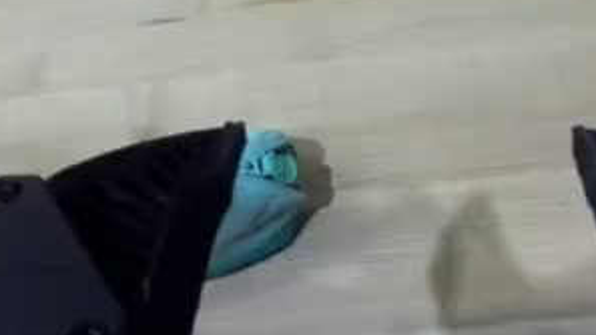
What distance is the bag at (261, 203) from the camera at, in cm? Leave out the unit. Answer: 45.4
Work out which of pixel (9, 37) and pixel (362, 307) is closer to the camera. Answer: pixel (362, 307)
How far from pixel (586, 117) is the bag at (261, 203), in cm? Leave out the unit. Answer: 20.8
